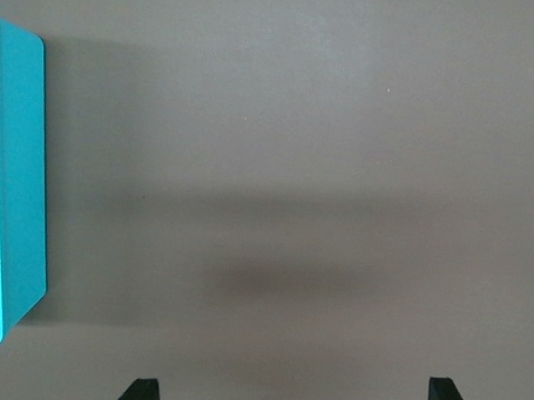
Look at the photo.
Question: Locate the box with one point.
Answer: (19, 174)

